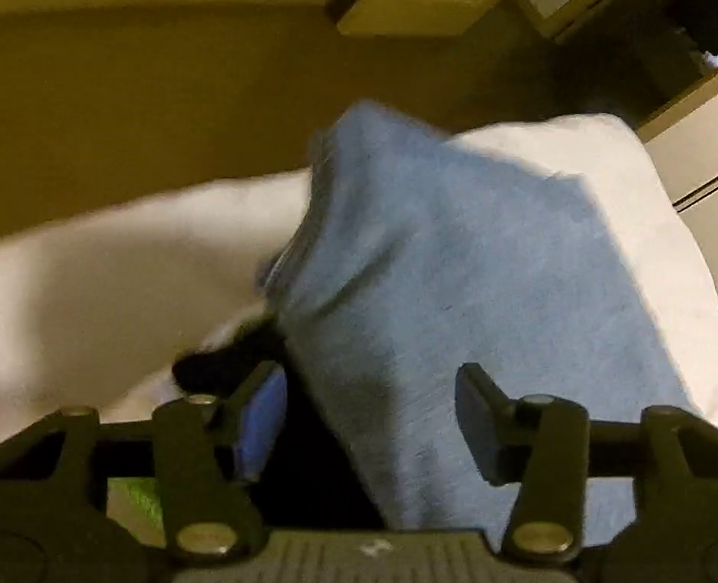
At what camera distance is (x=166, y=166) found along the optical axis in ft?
3.716

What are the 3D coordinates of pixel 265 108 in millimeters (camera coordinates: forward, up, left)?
(1363, 452, 237)

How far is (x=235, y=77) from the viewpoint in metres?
1.339

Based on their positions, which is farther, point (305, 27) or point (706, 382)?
point (305, 27)

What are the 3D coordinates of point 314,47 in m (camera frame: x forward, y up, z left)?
(1.572, 0.714, 0.134)

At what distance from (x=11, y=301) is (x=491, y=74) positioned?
86.12 inches

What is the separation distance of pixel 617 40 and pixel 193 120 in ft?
9.037

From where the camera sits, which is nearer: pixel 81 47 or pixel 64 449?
pixel 64 449

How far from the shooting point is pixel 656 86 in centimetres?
291.6

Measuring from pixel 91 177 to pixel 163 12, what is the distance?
0.549 metres

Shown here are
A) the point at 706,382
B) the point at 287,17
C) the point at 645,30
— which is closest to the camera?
the point at 706,382

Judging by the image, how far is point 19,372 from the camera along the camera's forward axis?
283mm

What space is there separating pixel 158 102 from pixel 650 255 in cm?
107.8

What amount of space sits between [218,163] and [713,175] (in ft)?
6.346

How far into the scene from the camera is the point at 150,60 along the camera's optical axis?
1200 millimetres

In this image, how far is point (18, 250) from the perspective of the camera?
31.8 centimetres

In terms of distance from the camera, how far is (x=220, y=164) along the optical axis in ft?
4.003

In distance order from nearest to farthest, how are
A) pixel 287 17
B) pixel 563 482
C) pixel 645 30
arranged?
1. pixel 563 482
2. pixel 287 17
3. pixel 645 30

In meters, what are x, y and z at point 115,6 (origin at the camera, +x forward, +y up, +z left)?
(1.153, 0.666, 0.589)

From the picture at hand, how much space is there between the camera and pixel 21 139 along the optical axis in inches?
37.16

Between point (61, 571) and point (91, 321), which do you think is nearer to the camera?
point (61, 571)

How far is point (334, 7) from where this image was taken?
62.88 inches

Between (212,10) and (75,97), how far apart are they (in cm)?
52.1
